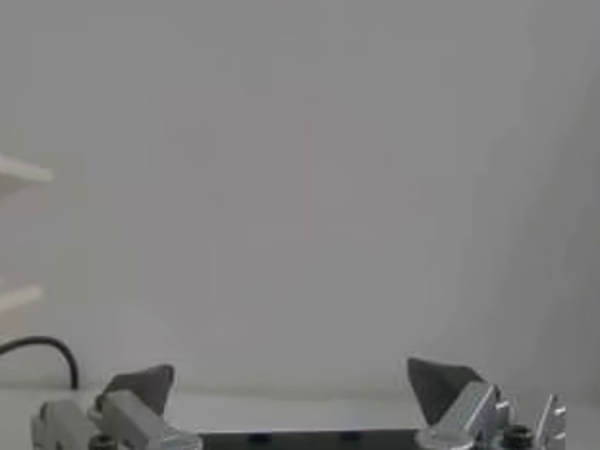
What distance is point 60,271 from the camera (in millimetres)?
598

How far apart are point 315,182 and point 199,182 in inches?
4.44

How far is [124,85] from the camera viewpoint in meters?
0.594

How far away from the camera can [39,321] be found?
1.962ft

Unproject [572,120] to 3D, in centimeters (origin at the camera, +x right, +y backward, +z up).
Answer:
(27.9, -66.5, 10.7)

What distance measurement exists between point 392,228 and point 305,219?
8.9 centimetres

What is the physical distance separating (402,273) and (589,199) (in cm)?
21.3

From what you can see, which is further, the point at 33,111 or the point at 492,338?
the point at 492,338

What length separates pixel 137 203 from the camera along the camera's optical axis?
23.81 inches

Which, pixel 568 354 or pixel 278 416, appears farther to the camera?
pixel 568 354

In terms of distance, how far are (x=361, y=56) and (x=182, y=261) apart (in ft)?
0.870

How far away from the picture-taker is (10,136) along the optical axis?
581 mm

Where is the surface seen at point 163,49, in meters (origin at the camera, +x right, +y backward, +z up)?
(-0.130, -0.597, 0.165)

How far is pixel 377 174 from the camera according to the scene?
2.090 ft

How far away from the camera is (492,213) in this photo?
0.657 metres

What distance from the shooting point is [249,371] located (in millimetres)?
628

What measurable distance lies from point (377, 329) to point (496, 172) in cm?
20.0

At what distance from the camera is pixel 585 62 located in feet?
2.179

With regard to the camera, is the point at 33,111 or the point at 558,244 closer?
the point at 33,111

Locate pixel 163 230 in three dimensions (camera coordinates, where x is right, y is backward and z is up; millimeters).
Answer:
(-133, -610, -6)

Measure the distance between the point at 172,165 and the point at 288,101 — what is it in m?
0.127
